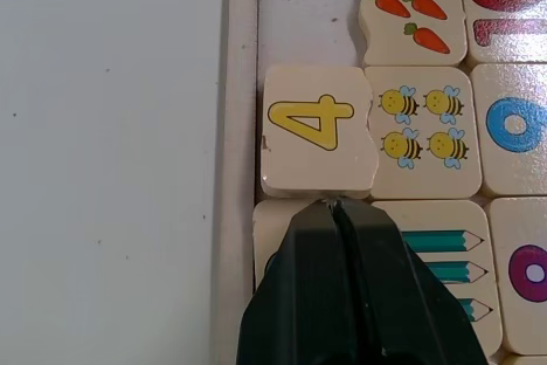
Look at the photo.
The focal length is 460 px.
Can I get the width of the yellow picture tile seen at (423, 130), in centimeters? Somewhere near 2.7 cm.
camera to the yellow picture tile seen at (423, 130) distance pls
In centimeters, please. Roughly 11.6 cm.
